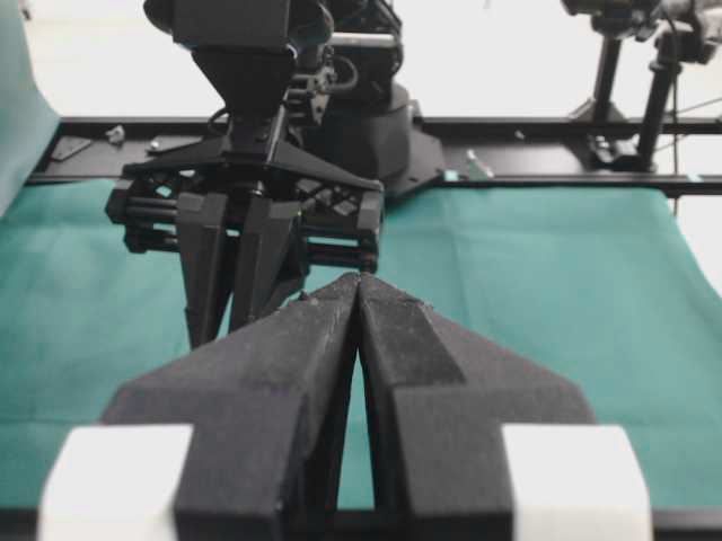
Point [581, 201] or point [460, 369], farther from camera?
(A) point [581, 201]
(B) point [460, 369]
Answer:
A
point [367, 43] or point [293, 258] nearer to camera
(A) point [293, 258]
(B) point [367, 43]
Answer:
A
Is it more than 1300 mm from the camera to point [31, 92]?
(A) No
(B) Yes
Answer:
A
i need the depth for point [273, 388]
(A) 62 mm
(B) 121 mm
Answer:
A
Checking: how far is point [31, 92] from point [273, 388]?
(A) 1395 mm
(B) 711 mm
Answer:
B
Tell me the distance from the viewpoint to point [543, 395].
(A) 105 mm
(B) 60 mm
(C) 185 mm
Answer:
B
